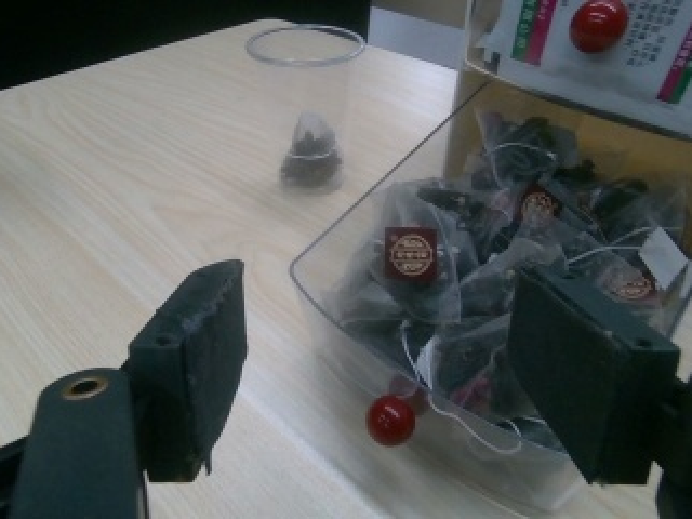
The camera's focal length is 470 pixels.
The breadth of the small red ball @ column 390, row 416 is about 0.7 inches.
